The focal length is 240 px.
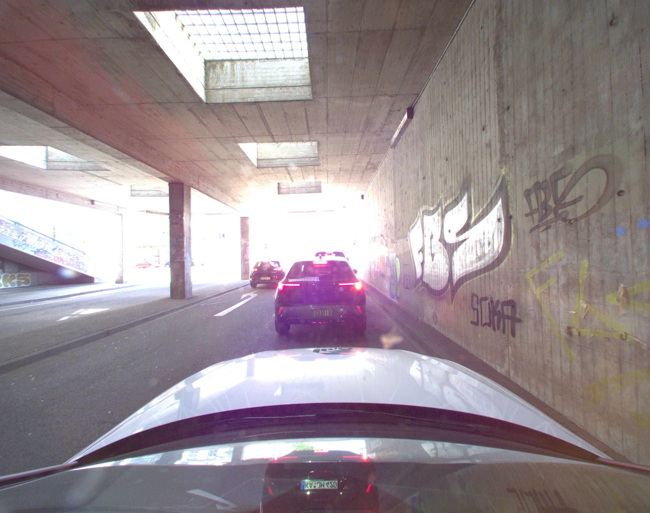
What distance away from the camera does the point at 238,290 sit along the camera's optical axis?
11.1m

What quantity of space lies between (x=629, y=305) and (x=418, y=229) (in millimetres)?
3959

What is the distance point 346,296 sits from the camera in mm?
4571

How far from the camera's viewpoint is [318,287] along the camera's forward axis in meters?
4.41

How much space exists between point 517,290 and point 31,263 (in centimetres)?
2129

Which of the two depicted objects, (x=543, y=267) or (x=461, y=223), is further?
(x=461, y=223)

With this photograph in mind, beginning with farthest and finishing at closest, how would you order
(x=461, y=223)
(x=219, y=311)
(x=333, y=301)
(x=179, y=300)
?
(x=179, y=300), (x=219, y=311), (x=333, y=301), (x=461, y=223)

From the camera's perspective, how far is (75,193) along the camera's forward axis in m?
12.0

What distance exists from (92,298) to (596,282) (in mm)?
14345

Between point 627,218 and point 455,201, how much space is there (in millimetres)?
2259

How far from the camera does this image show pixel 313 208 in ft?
55.4

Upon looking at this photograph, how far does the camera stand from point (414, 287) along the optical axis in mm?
5761

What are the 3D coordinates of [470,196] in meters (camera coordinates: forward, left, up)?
(3.46, -2.00, 0.83)

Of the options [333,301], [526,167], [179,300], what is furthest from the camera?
[179,300]

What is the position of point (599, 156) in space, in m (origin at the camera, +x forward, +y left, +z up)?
(1.83, -2.03, 0.74)

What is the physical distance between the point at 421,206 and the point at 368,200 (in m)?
7.02

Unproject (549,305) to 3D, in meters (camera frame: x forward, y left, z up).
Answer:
(2.26, -2.04, -0.46)

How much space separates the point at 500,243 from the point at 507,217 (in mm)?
311

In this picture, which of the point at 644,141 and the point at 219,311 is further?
the point at 219,311

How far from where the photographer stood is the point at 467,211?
11.6ft

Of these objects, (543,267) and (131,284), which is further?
(131,284)

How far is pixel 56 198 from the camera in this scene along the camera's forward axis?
11.9m

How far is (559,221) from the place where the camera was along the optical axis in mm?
2166
